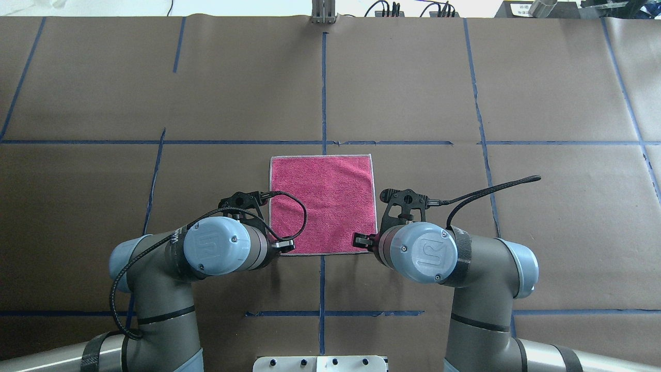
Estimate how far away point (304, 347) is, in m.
0.734
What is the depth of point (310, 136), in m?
0.901
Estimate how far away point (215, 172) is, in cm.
86.6
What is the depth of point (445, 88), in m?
0.957
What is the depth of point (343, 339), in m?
0.739
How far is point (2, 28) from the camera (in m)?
1.020
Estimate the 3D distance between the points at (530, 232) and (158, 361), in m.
0.773
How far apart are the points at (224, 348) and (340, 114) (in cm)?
59.8
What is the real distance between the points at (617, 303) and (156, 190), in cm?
104.9
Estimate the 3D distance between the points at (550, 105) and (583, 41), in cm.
25.5
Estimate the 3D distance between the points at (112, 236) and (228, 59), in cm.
53.3
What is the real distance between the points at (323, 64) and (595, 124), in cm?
72.1
